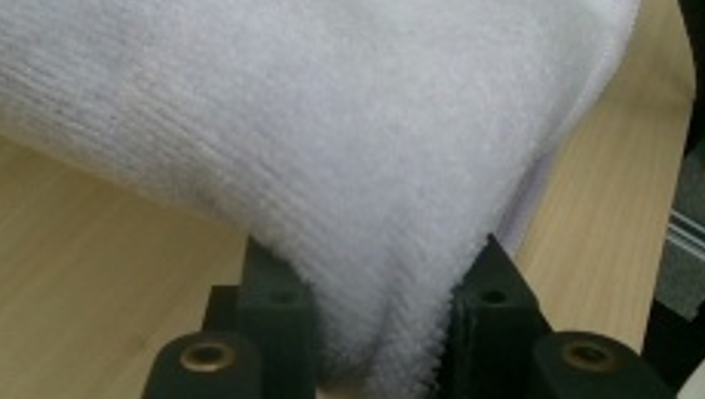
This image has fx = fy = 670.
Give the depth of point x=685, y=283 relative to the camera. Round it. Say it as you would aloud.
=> One hundred twenty-three centimetres
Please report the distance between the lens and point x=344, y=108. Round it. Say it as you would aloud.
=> Nine centimetres
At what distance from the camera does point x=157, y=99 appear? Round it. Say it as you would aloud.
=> Nine centimetres
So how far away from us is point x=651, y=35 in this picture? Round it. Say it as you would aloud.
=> Forty centimetres
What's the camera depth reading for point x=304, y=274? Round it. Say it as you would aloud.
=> Nine centimetres
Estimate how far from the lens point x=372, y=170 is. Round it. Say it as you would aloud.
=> Nine centimetres
